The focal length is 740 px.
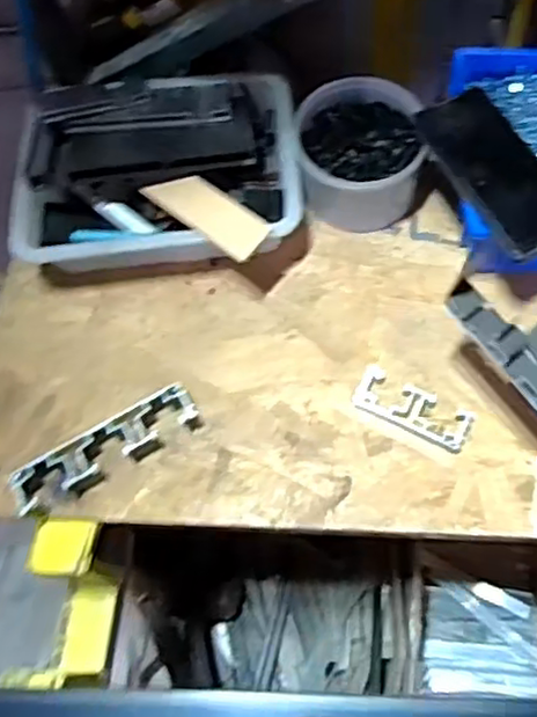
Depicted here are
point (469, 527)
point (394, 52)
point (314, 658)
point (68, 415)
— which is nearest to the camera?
point (469, 527)

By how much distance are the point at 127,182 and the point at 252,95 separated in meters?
0.142

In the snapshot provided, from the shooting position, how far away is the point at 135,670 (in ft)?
4.018

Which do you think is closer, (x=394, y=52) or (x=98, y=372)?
(x=98, y=372)

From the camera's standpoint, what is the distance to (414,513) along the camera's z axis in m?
0.586

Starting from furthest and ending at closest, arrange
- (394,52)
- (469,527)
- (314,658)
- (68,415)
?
(314,658) > (394,52) > (68,415) > (469,527)

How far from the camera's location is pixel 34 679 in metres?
0.600

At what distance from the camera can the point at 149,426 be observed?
617 mm

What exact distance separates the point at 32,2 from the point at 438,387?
46.1 centimetres

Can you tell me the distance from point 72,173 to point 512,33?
533mm

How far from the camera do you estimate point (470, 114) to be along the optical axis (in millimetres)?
580

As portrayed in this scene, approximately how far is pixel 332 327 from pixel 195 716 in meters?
0.289

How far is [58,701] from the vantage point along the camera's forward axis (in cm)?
57.5

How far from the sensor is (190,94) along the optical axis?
2.109ft

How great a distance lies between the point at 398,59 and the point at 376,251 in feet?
0.953

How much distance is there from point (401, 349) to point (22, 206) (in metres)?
0.336

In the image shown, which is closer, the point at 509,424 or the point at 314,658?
the point at 509,424

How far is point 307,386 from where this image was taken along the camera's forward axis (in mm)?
630

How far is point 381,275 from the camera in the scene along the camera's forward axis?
0.652 metres

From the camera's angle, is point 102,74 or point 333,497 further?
point 102,74

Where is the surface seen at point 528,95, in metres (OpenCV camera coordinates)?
(0.240, -0.241, 0.625)

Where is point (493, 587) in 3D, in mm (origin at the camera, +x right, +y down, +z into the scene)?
(325, 316, 1100)

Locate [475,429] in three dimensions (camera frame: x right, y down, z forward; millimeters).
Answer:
(168, 54, 599)
